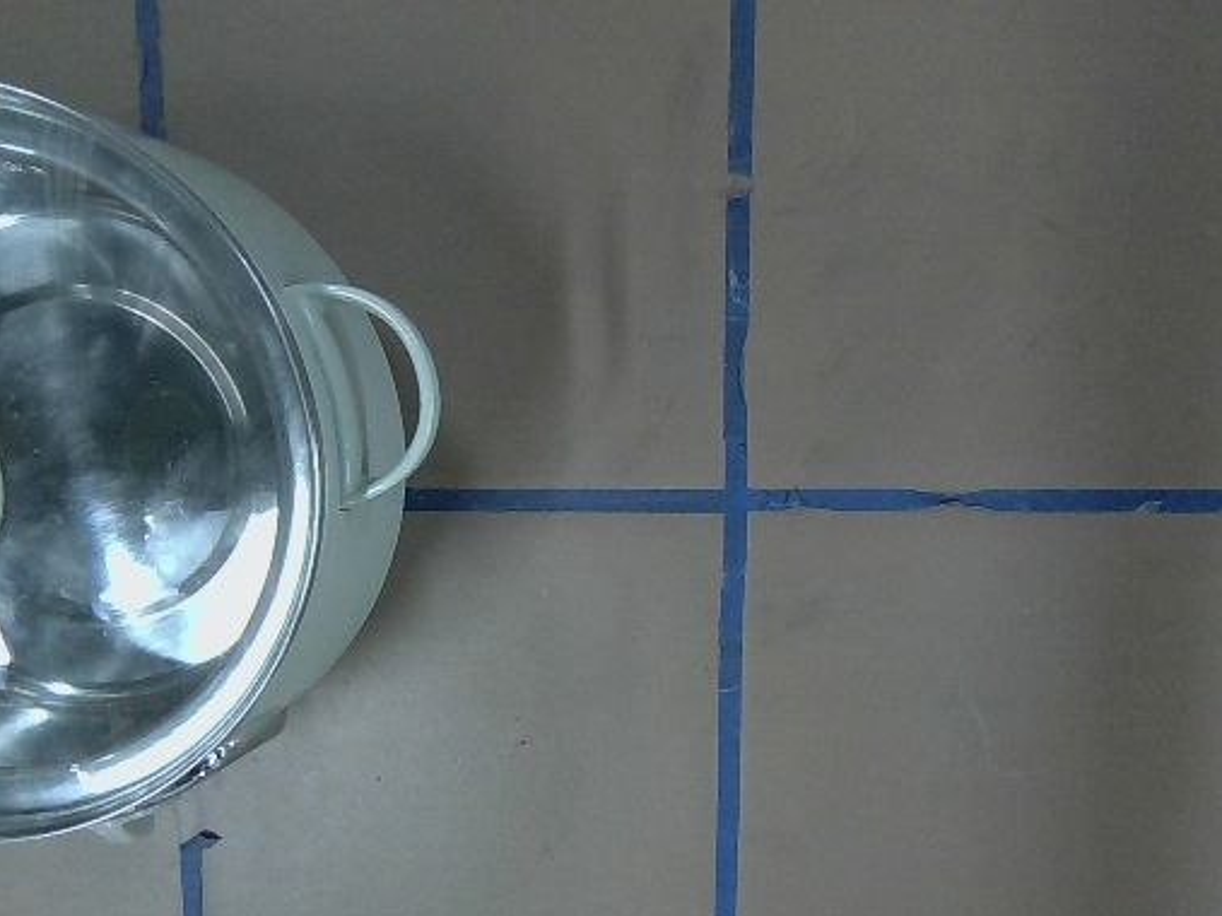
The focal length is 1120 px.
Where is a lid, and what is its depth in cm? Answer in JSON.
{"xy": [83, 461], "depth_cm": 44.9}
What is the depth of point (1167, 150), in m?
0.459
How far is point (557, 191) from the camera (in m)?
0.465
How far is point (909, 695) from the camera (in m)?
0.497
